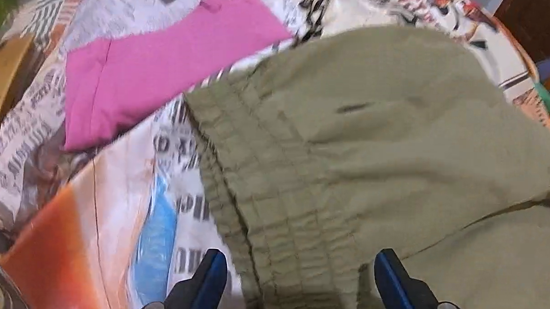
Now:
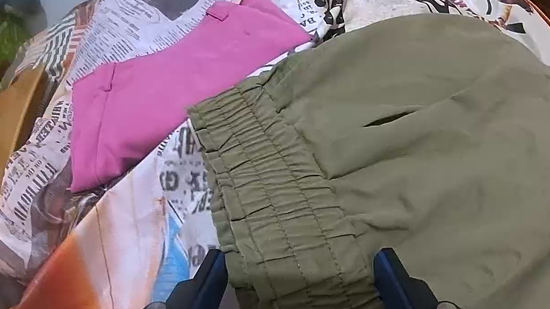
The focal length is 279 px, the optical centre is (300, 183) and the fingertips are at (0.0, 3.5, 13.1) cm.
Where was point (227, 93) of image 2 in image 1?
[217, 79]
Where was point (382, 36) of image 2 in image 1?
[354, 41]
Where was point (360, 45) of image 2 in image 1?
[332, 46]
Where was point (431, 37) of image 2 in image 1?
[395, 45]
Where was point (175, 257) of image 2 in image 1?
[163, 208]
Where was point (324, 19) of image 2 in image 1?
[305, 21]
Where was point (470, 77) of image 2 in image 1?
[420, 80]
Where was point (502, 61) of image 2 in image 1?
[452, 70]
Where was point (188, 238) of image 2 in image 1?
[177, 190]
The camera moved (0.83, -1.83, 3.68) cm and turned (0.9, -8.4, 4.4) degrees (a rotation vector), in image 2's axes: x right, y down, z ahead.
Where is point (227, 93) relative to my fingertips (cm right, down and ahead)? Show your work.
Match in image 1: (217, 79)
Lens distortion: too large to triangulate
Depth by eye ~ 17.0 cm
Right of the camera ~ -4.8 cm
Down from the camera ~ -5.8 cm
Offset = (right, down, depth) - fingertips = (-4.8, -5.8, 17.0) - (0.0, 3.5, 13.1) = (-4.8, -9.3, 3.9) cm
Between the fingers? no
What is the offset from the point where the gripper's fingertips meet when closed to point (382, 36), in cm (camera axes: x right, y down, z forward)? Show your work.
Match in image 1: (354, 41)
Lens distortion: too large to triangulate
Depth by eye ~ 18.4 cm
Right of the camera ~ 6.2 cm
Down from the camera ~ -11.1 cm
Offset = (right, down, depth) - fingertips = (6.2, -11.1, 18.4) - (0.0, 3.5, 13.1) = (6.2, -14.6, 5.3) cm
Between the fingers? no
